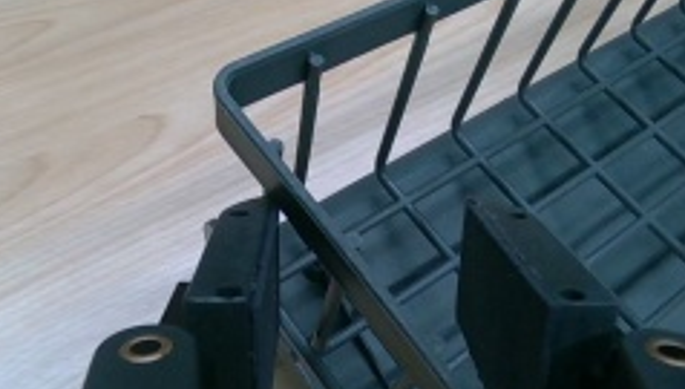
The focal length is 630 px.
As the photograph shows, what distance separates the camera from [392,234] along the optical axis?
0.170m

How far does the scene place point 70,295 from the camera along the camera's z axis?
18.5 centimetres

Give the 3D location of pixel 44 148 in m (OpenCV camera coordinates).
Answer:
(-0.103, -0.016, 0.210)

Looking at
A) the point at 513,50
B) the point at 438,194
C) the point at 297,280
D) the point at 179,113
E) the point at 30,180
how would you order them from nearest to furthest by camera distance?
1. the point at 297,280
2. the point at 438,194
3. the point at 30,180
4. the point at 179,113
5. the point at 513,50

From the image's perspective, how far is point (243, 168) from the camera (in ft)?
0.715

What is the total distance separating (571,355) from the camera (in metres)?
0.073

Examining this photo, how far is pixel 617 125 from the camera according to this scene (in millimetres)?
213

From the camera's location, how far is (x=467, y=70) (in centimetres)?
25.8

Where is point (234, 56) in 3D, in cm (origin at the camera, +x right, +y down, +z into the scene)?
(-4.3, -5.4, 24.5)

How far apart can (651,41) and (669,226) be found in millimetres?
76

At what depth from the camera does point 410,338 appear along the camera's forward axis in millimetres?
79

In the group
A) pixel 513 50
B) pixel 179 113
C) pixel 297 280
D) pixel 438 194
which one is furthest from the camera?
pixel 513 50

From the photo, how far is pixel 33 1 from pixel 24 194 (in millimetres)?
91

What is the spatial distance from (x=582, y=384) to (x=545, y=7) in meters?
0.244

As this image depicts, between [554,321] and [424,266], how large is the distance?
0.317ft

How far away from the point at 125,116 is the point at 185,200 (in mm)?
42

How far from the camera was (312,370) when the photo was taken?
0.463ft

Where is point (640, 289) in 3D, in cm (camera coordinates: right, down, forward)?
(8.7, 2.8, 18.7)

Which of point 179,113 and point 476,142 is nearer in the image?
point 476,142

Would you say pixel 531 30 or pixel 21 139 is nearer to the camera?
pixel 21 139

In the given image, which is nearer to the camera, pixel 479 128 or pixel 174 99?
pixel 479 128

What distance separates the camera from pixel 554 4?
0.945 ft
